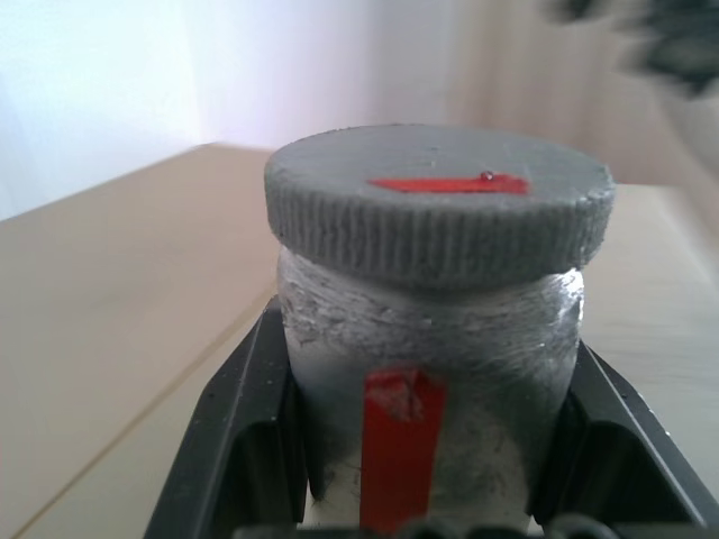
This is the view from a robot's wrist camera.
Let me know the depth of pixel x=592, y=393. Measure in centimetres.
6.3 centimetres.
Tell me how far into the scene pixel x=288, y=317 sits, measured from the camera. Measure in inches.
2.5 inches.
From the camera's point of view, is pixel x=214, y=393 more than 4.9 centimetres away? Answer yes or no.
Yes.
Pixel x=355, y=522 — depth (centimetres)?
6.7 centimetres.
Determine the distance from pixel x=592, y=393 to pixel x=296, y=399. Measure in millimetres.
43 millimetres.
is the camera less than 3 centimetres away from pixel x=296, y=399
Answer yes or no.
No.
